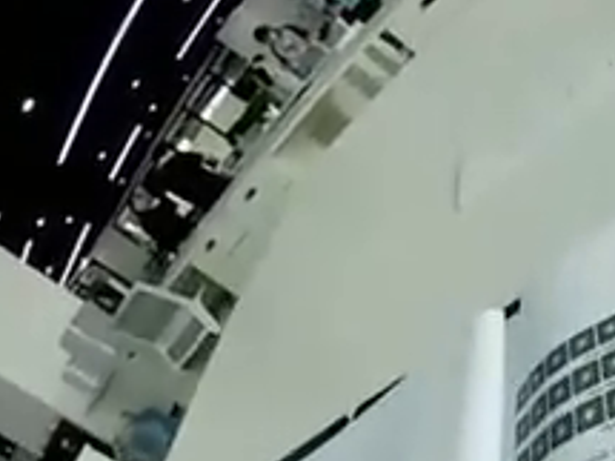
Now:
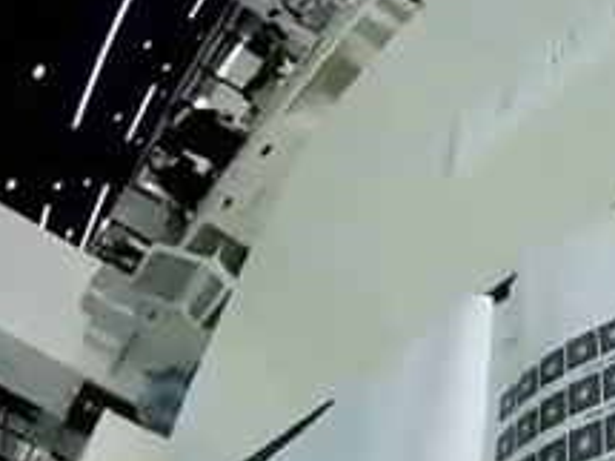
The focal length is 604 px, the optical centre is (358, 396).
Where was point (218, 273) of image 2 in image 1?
[199, 315]
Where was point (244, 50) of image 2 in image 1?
[228, 94]
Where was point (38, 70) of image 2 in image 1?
[28, 103]
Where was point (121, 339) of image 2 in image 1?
[100, 378]
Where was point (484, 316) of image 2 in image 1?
[498, 330]
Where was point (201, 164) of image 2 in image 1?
[183, 207]
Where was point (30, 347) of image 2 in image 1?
[7, 382]
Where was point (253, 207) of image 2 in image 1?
[235, 250]
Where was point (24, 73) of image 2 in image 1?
[14, 105]
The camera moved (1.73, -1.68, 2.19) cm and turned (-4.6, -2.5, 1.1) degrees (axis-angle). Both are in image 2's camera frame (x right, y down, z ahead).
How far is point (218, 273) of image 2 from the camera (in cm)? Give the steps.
Same point in image 1: (199, 315)
Lens distortion: small
With the camera's turn undone = (199, 315) rotated by (4.6, 2.5, -1.1) degrees = (223, 269)
Parallax in x = 223 - 218 = 5 px, too small to triangulate
Depth ≈ 299.7 cm
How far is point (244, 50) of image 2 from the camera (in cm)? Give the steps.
Same point in image 1: (228, 94)
Lens distortion: too large to triangulate
Depth ≈ 482.6 cm
